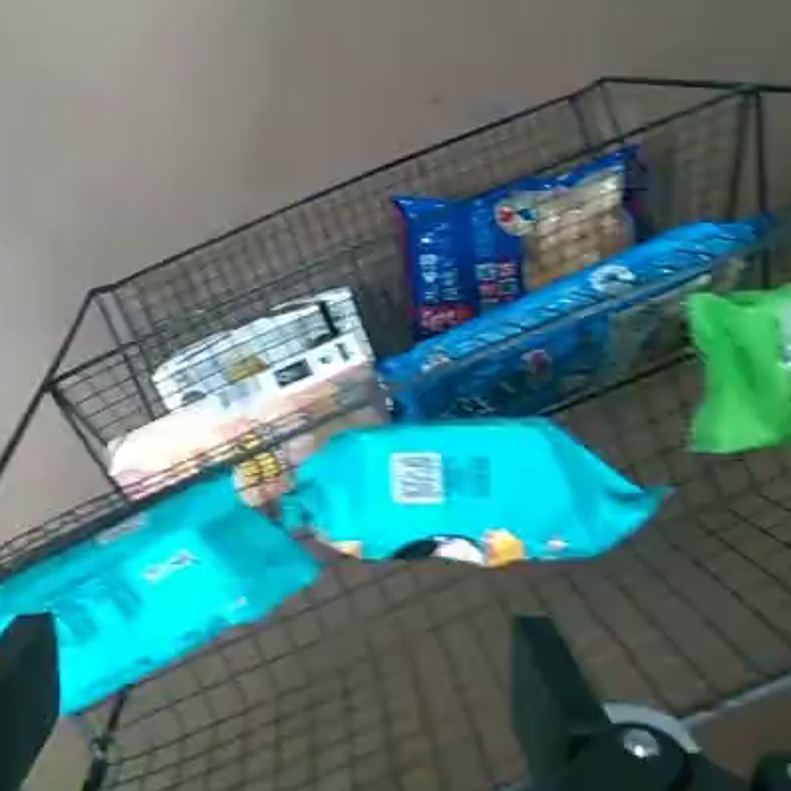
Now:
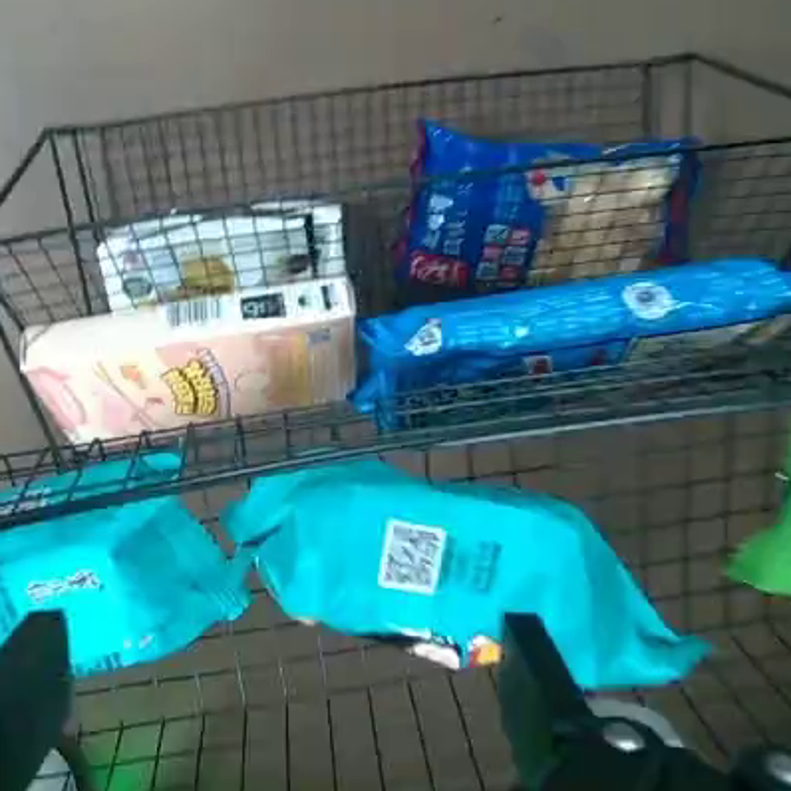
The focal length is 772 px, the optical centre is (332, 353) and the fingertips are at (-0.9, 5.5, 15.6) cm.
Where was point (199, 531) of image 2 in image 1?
[266, 522]
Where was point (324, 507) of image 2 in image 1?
[339, 455]
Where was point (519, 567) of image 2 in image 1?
[507, 470]
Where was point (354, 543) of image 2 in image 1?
[368, 475]
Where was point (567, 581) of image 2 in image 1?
[547, 472]
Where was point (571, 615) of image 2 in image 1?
[557, 496]
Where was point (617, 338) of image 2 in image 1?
[595, 318]
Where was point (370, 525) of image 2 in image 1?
[378, 460]
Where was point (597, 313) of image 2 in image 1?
[571, 301]
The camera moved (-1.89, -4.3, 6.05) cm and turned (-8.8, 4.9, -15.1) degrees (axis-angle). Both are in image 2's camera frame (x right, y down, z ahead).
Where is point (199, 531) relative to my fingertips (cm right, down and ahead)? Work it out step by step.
Match in image 1: (266, 522)
Lens distortion: small
Corrected for the turn = (266, 522) rotated by (8.8, -4.9, 15.1) degrees = (175, 372)
Shift in y = 372 − 531 = -159 px
Pixels from centre = 372 − 353 = 19 px
Depth = (focal length × move down − pixels from centre × move ahead) ÷ shift = (772 × (-4.3) − 19 × 6.05) ÷ (-159) = (-3319.6 − 114.95) ÷ (-159) = -3434.55 ÷ (-159) = 21.6 cm
Right of the camera = (x − centre x) × depth ÷ focal length = (199 − 332) × 21.6 ÷ 772 = -3.7 cm
Down from the camera = (y − centre y) × depth ÷ focal length = (531 − 353) × 21.6 ÷ 772 = 5.0 cm
From the fingertips = (right, down, depth) − fingertips = (-3.7, 5.0, 21.6) − (-0.9, 5.5, 15.6) = (-2.8, -0.5, 6.0) cm
If I closed now, would that point be between the fingertips? no
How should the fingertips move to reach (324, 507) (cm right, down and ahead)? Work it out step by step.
Match in image 1: (339, 455)
Lens distortion: small
Corrected for the turn = (339, 455) rotated by (8.8, -4.9, 15.1) degrees = (262, 327)
Shift in y = 327 − 507 = -180 px
Pixels from centre = 327 − 353 = -26 px
Depth = (focal length × move down − pixels from centre × move ahead) ÷ shift = (772 × (-4.3) − (-26) × 6.05) ÷ (-180) = (-3319.6 − (-157.3)) ÷ (-180) = -3162.3 ÷ (-180) = 17.6 cm
Right of the camera = (x − centre x) × depth ÷ focal length = (324 − 332) × 17.6 ÷ 772 = -0.2 cm
Down from the camera = (y − centre y) × depth ÷ focal length = (507 − 353) × 17.6 ÷ 772 = 3.5 cm
From the fingertips = (right, down, depth) − fingertips = (-0.2, 3.5, 17.6) − (-0.9, 5.5, 15.6) = (0.7, -2.0, 2.0) cm
If I closed now, would that point be between the fingertips? no
